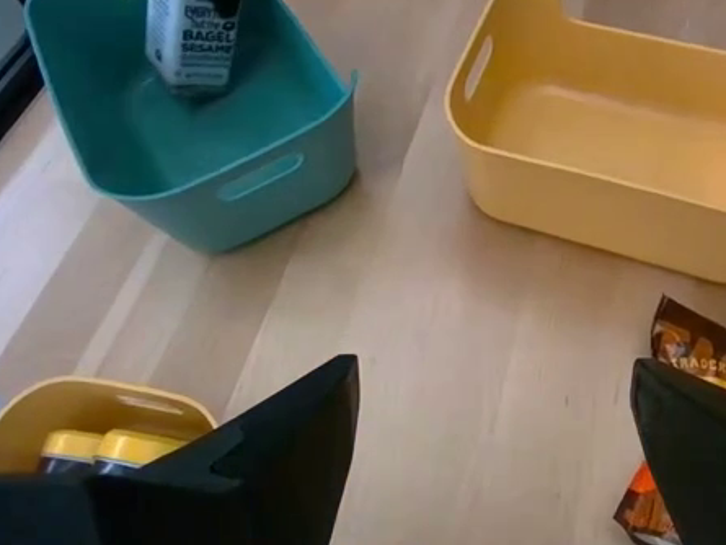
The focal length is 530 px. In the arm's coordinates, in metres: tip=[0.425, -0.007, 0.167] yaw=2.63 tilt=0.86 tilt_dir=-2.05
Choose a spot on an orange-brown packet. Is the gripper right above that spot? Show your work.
Orange-brown packet: at (695, 343)
Where the gripper would land: (469, 498)
Offset right in the image ≈ 0.119 m
Offset up in the image ≈ 0.070 m
Image right, in the arm's axes = (cos(yaw), sin(yaw)) = (cos(2.63), sin(2.63)) = (-0.872, 0.490)
Image up, in the arm's axes = (-sin(yaw), cos(yaw)) = (-0.490, -0.872)
Move = offset right · image right + offset up · image up = 0.119 · (-0.872, 0.490) + 0.070 · (-0.490, -0.872) = (-0.138, -0.003) m
New position = tip + move = (0.425, -0.007) + (-0.138, -0.003) = (0.287, -0.010) m
Distance to move = √((-0.138)² + (-0.003)²) = 0.138 m
Lined up (within 0.02 m)? 0.138 ≥ 0.02, so no
